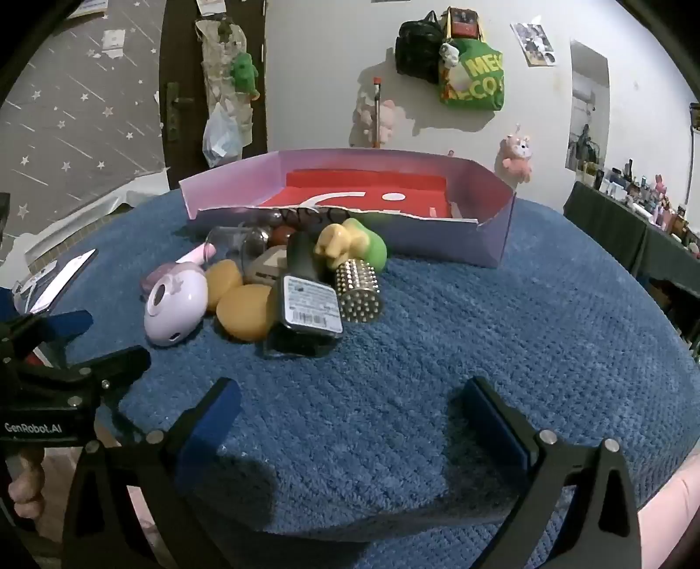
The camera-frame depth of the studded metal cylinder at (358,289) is 13.9 cm.
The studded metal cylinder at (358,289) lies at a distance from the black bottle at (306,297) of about 2.9 cm.
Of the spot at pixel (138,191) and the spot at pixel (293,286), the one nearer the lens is the spot at pixel (293,286).
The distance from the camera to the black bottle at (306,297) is 12.4 cm.
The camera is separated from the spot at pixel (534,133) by 95.9 cm.
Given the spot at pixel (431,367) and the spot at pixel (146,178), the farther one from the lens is the spot at pixel (146,178).
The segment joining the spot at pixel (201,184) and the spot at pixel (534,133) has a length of 155.3 cm.
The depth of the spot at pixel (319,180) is 39.6 cm.
